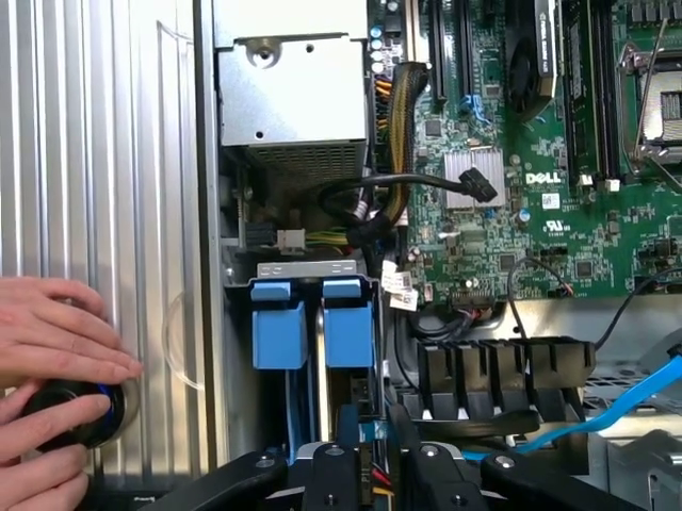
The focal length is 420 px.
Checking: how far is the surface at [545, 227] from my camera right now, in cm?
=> 32.6 centimeters
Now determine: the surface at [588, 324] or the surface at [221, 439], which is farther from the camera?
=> the surface at [588, 324]
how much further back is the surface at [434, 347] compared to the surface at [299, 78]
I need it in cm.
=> 7.8 centimeters
